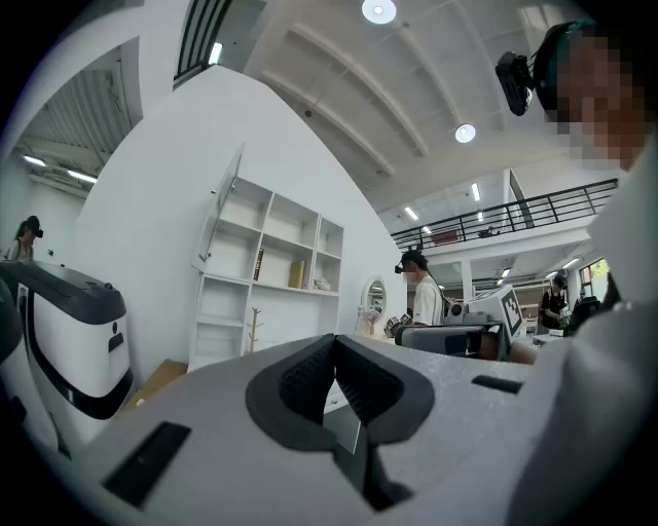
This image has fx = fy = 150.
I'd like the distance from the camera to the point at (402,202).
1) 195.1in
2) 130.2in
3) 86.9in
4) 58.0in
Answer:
1
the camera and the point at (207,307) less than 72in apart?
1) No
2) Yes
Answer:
2
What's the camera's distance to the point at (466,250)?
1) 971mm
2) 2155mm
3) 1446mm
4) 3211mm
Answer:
4
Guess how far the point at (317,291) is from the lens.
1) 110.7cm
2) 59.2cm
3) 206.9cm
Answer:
1
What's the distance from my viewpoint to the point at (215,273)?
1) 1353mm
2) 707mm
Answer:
2
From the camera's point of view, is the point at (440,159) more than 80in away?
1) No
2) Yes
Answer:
2
